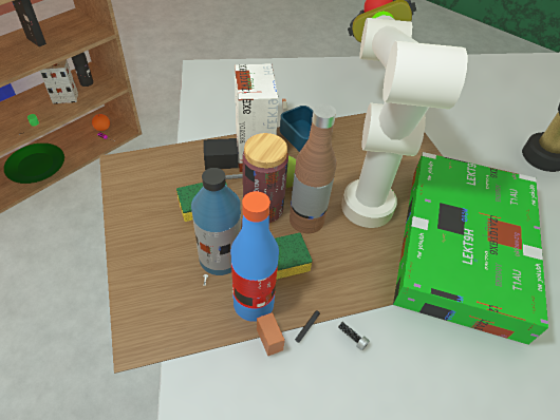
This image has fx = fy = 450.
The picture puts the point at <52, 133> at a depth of 2153 mm.
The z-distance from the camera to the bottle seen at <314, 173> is 648 mm.
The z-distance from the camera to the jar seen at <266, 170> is 662 mm.
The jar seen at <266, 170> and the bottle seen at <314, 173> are 70 mm apart.
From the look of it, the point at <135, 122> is 2145 mm from the camera.
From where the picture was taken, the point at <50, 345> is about 1504 mm away.
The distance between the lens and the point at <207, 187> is 569 mm.
